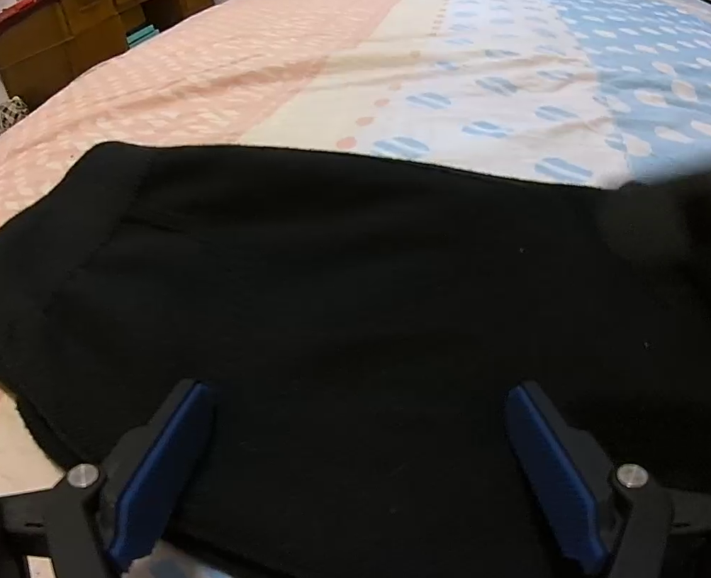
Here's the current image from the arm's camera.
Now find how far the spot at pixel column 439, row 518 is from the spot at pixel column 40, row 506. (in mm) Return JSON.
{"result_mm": 91}
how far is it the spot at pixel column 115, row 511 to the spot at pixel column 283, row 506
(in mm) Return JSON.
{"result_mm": 46}
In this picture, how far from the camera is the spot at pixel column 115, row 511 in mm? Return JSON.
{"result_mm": 63}
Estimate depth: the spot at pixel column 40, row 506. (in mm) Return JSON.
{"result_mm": 62}
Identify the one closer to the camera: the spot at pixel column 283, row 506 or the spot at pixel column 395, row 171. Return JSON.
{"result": "spot at pixel column 283, row 506"}
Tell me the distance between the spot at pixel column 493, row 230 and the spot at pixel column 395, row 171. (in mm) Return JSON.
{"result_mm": 45}
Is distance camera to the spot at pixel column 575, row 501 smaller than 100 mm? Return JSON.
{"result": true}
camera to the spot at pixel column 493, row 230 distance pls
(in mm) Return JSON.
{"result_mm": 161}
